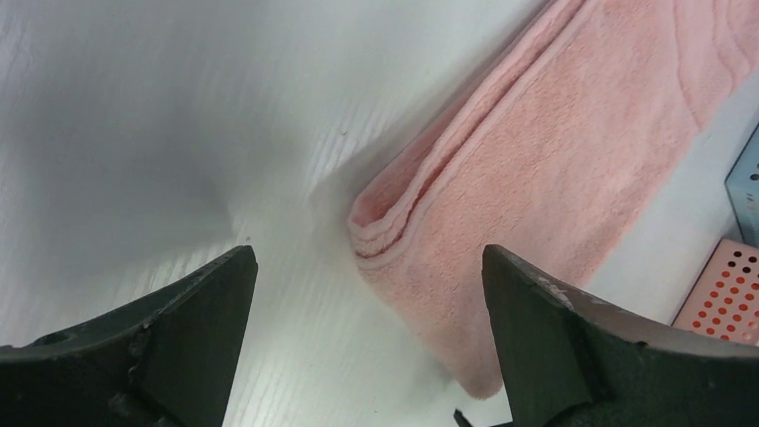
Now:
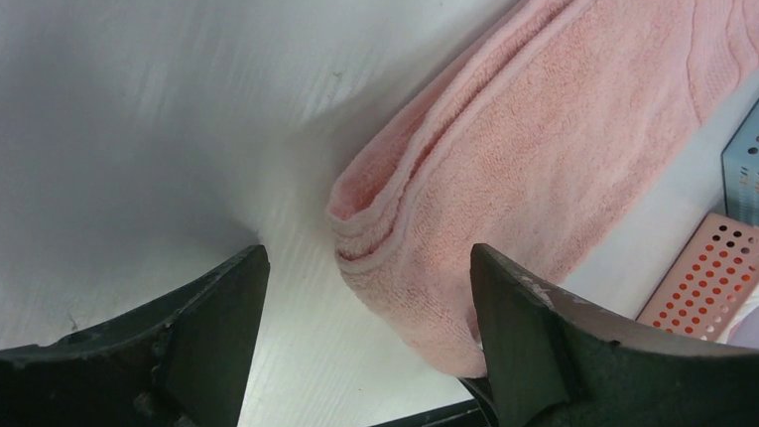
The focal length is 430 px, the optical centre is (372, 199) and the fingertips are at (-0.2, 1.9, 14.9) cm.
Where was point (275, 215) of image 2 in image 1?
[296, 247]
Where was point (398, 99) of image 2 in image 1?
[397, 150]
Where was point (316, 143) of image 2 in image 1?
[328, 191]
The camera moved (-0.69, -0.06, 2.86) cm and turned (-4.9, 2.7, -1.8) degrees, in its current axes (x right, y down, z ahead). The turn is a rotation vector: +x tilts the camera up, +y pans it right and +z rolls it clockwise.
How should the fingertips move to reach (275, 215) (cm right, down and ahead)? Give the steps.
Same point in image 1: (296, 247)
Lens distortion: small
Without the rotation = (296, 247) rotated by (4.9, -2.7, 1.8) degrees = (274, 208)
Parallax in y = 208 − 215 = -7 px, too small to triangulate
Estimated depth ≈ 14.7 cm
Right of the camera = (x − centre x) × depth / focal length = (275 − 372) × 14.7 / 430 = -3.3 cm
Down from the camera = (y − centre y) × depth / focal length = (215 − 199) × 14.7 / 430 = 0.5 cm
Offset = (right, down, depth) − fingertips = (-3.3, 0.5, 14.7) − (-0.2, 1.9, 14.9) = (-3.1, -1.4, -0.2) cm
Between the fingers? maybe
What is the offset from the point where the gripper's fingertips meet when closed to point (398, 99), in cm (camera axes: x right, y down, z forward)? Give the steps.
Same point in image 1: (397, 150)
Lens distortion: small
Without the rotation = (397, 150) rotated by (4.9, -2.7, 1.8) degrees = (379, 113)
Parallax in x = 379 − 398 = -19 px
Pixels from centre = 379 − 372 = 7 px
Depth = (focal length × move right − pixels from centre × move ahead) / parallax = (430 × (-0.69) − 7 × 2.86) / (-19) = (-296.7 − 20.02) / (-19) = -316.72 / (-19) = 16.7 cm
Right of the camera = (x − centre x) × depth / focal length = (398 − 372) × 16.7 / 430 = 1.0 cm
Down from the camera = (y − centre y) × depth / focal length = (99 − 199) × 16.7 / 430 = -3.9 cm
Offset = (right, down, depth) − fingertips = (1.0, -3.9, 16.7) − (-0.2, 1.9, 14.9) = (1.2, -5.8, 1.8) cm
Between the fingers? no
